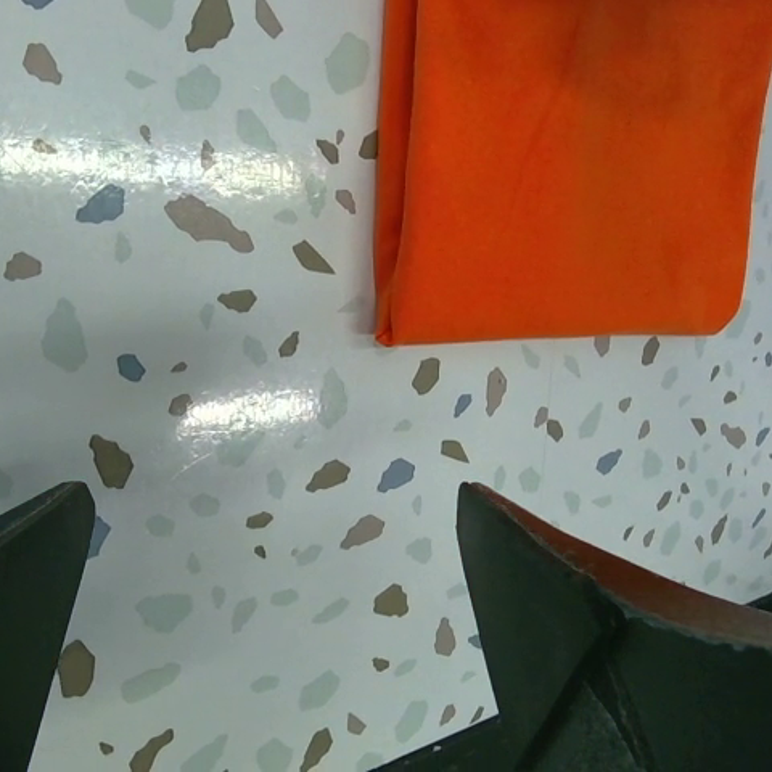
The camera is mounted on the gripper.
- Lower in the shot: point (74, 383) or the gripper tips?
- The gripper tips
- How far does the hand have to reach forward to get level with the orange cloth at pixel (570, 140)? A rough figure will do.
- Approx. 16 cm
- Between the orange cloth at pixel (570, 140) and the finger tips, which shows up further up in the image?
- The orange cloth at pixel (570, 140)
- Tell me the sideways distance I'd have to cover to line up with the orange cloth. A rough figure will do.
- 11 cm to the right
